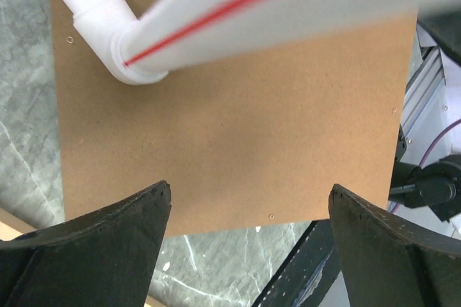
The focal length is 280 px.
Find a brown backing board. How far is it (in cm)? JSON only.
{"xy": [264, 125], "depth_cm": 24.3}
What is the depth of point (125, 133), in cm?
20.4
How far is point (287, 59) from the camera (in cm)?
23.8
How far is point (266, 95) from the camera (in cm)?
23.9
